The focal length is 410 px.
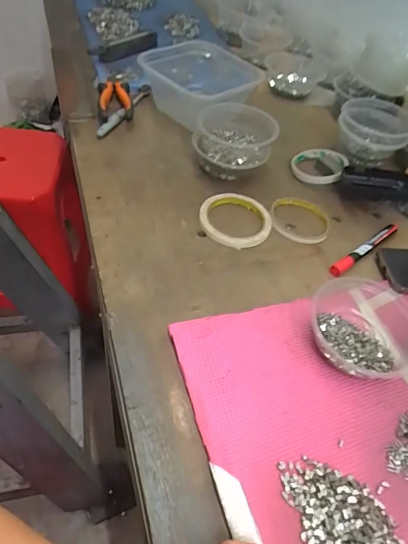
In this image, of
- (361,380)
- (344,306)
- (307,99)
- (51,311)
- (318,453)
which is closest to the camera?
(318,453)

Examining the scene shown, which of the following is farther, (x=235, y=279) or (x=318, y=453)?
(x=235, y=279)

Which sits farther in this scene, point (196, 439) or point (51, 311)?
point (51, 311)

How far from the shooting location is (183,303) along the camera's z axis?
1.501 feet

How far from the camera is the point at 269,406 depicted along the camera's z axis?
38.2 cm

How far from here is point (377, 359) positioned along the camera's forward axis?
1.356 feet

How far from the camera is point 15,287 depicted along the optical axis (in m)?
0.828

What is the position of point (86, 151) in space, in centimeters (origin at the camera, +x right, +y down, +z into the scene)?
(-17.8, -18.2, 61.5)

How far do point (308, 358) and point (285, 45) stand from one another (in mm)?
786

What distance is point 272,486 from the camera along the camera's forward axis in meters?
0.338

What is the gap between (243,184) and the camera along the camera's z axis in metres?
0.608

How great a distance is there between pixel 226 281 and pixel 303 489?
9.02 inches

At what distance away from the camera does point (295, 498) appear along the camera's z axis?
331mm

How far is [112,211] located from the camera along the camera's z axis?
1.790 feet

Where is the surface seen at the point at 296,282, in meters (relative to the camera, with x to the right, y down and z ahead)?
(0.113, 0.013, 0.498)

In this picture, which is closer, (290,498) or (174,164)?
(290,498)

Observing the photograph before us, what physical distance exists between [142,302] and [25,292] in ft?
1.627

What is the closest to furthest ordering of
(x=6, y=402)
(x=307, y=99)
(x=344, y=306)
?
(x=344, y=306) → (x=6, y=402) → (x=307, y=99)

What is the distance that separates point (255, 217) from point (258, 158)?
0.093 metres

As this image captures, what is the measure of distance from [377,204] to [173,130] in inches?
13.46

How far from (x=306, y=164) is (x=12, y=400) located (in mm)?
583

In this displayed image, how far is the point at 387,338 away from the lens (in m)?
0.446

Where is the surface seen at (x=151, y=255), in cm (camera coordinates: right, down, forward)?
(-6.4, -2.0, 49.7)
